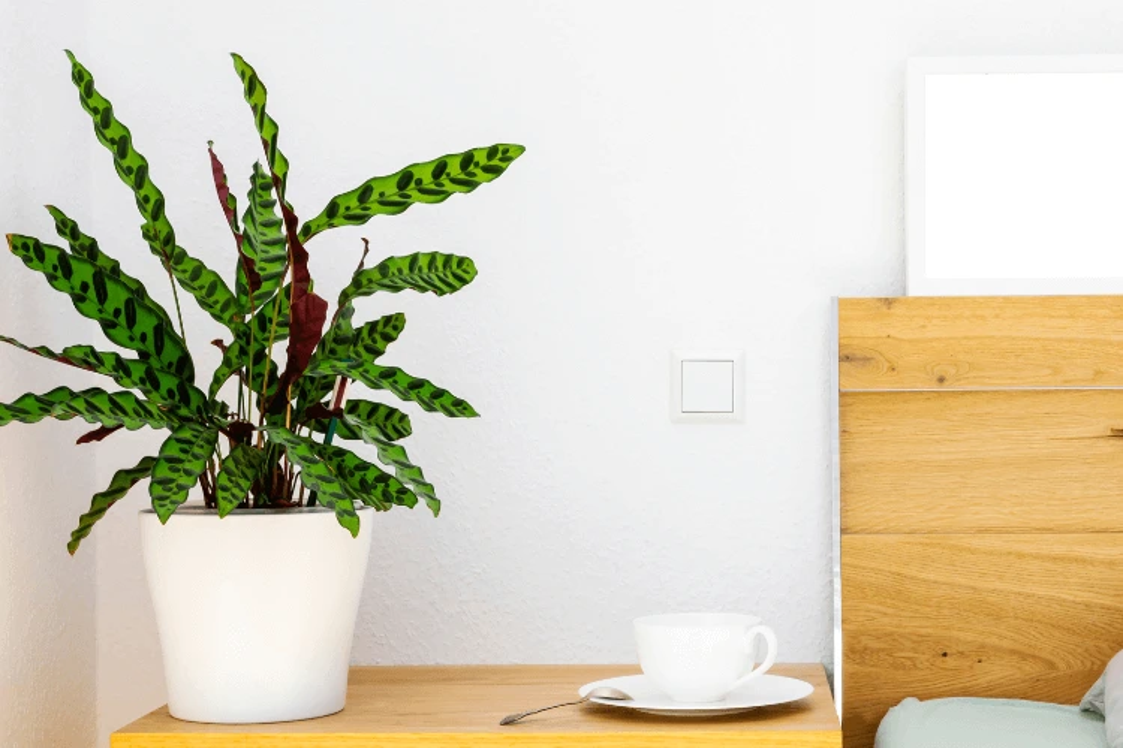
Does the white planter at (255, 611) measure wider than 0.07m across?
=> yes
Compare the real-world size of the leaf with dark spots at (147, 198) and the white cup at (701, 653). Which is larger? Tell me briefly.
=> Going with the leaf with dark spots.
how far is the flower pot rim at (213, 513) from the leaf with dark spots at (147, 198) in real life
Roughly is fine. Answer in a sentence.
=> That's roughly 0.3m.
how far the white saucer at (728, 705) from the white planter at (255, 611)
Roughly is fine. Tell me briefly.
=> Somewhere around 0.4m.
